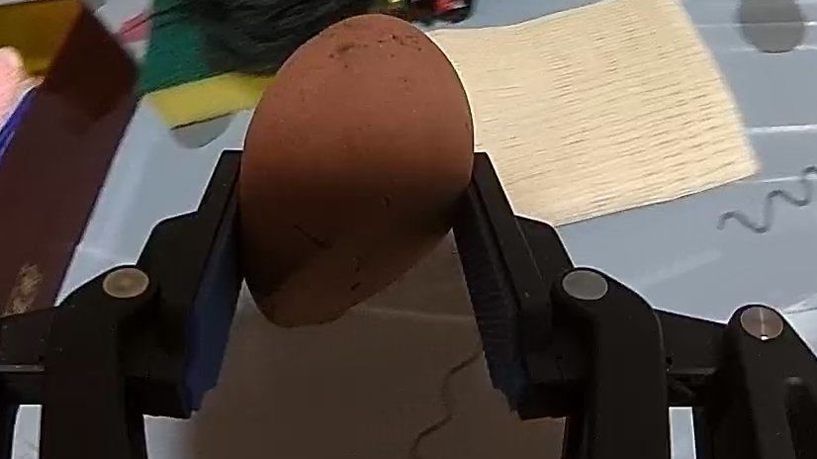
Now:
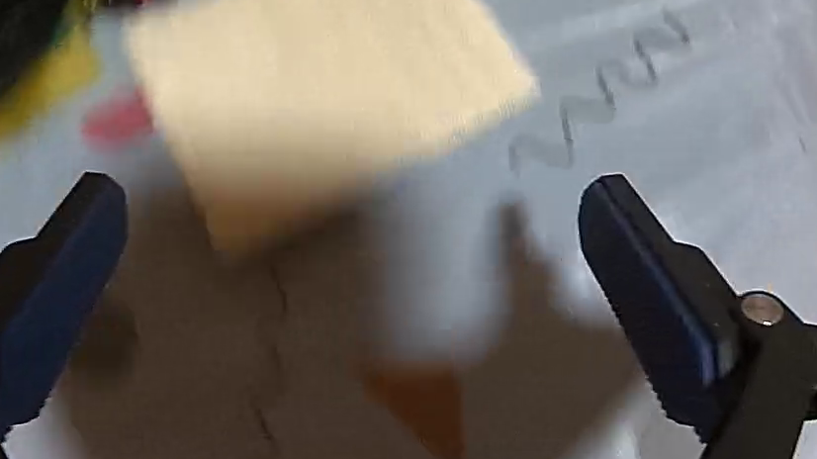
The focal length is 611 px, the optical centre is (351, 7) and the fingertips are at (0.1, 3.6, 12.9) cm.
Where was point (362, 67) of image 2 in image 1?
[621, 119]
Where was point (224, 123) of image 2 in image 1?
[495, 136]
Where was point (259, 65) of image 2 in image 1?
[534, 95]
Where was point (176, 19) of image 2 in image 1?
[465, 37]
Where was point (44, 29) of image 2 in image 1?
[346, 16]
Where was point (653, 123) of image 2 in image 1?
out of view
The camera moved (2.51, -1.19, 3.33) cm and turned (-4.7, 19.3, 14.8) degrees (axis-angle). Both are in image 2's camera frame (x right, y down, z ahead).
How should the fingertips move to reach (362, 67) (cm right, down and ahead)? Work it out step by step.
Match in image 1: (621, 119)
Lens distortion: too large to triangulate
Depth by eye ≈ 18.2 cm
Right of the camera = (x - centre x) × depth / focal length = (362 - 351) × 18.2 / 611 = 0.3 cm
Down from the camera = (y - centre y) × depth / focal length = (67 - 7) × 18.2 / 611 = 1.8 cm
Offset = (right, down, depth) - fingertips = (0.3, 1.8, 18.2) - (0.1, 3.6, 12.9) = (0.2, -1.8, 5.3) cm
Is that point where the fingertips would close? no
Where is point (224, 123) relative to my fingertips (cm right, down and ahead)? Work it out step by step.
Match in image 1: (495, 136)
Lens distortion: too large to triangulate
Depth by eye ≈ 17.5 cm
Right of the camera ≈ -3.8 cm
Down from the camera ≈ 3.4 cm
Offset = (right, down, depth) - fingertips = (-3.8, 3.4, 17.5) - (0.1, 3.6, 12.9) = (-3.9, -0.2, 4.6) cm
Is that point where the fingertips would close? no
